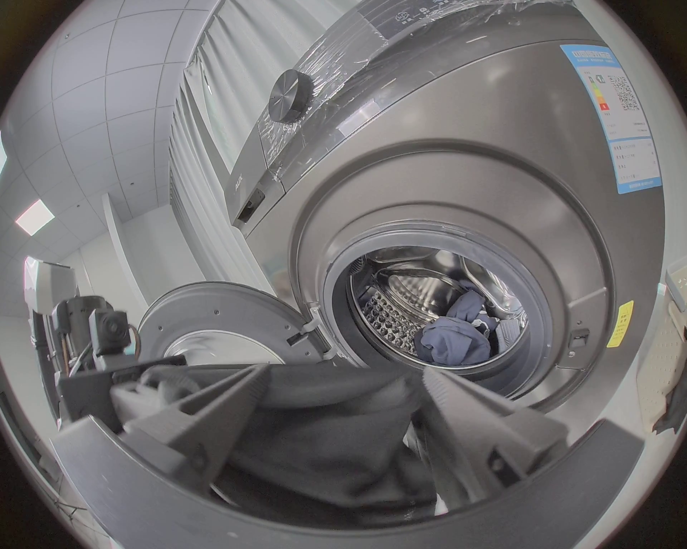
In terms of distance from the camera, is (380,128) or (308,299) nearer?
(380,128)

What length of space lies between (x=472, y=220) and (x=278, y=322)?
31.3 cm

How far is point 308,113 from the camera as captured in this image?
140mm

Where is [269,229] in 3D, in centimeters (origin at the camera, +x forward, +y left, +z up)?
(28.8, 12.2, 7.3)

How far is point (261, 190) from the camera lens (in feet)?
0.803

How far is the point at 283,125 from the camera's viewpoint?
0.165 meters

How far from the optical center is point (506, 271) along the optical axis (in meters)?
0.123

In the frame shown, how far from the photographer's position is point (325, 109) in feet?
0.434

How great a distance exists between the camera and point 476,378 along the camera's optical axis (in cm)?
25.5

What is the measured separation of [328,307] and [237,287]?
164mm

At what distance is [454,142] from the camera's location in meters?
0.103

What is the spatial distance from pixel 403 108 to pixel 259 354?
39.1 cm

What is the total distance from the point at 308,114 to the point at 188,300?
1.074 ft

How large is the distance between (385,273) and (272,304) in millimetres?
376

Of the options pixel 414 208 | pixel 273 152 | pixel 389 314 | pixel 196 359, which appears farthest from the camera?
pixel 389 314

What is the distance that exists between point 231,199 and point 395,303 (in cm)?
53.8

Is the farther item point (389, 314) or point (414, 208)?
point (389, 314)

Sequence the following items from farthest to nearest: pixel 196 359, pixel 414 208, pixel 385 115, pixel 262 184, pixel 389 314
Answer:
pixel 389 314 > pixel 196 359 > pixel 262 184 > pixel 414 208 > pixel 385 115

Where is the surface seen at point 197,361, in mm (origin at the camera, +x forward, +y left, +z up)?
(265, 268, -161)

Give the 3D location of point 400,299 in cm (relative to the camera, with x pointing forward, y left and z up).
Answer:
(59.5, -18.9, -8.5)

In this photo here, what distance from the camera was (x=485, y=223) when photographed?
0.409 feet

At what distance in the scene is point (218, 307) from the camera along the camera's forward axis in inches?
10.92
